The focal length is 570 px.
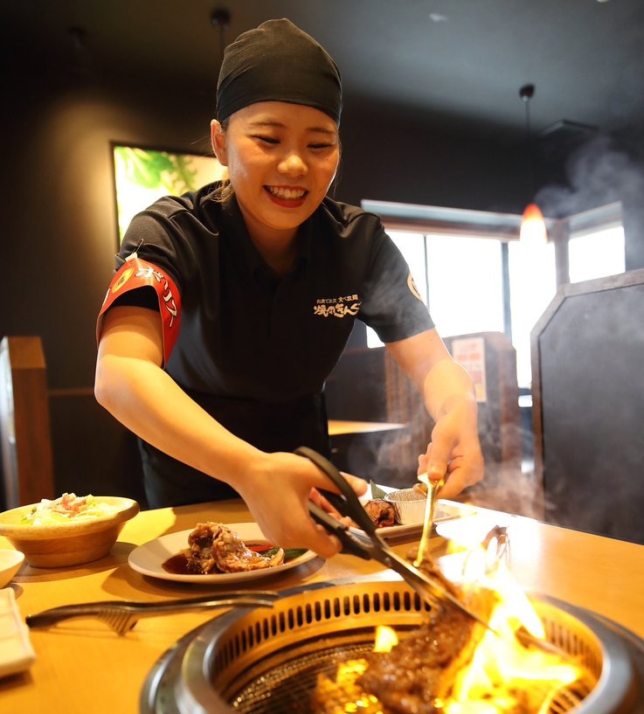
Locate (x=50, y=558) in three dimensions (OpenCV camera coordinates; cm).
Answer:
(-44, 33, 93)

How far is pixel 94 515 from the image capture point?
39.8 inches

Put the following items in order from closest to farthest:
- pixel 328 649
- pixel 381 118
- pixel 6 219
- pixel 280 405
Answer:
pixel 328 649
pixel 280 405
pixel 6 219
pixel 381 118

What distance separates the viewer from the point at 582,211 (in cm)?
693

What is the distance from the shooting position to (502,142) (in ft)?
20.7

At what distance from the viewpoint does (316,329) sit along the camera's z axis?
4.99ft

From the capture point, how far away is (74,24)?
3816 millimetres

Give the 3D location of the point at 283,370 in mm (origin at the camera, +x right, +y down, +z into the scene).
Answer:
(-103, 35, 1531)

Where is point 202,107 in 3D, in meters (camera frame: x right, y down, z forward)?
(-0.98, -2.04, 4.68)

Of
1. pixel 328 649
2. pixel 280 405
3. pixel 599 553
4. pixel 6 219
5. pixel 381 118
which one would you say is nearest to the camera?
pixel 328 649

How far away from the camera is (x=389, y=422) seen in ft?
13.0

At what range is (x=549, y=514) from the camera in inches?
92.8

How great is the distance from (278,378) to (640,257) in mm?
5715

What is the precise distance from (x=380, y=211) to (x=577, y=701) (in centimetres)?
560

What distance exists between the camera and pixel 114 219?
4316 mm

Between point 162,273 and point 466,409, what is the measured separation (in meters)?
0.64

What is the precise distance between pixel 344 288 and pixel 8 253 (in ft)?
11.2

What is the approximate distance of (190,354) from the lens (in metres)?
1.49

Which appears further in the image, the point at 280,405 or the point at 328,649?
the point at 280,405

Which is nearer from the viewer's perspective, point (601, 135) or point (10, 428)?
point (10, 428)

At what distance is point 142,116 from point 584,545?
4525mm

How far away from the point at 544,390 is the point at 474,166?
4.43 meters

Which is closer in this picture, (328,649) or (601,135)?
(328,649)
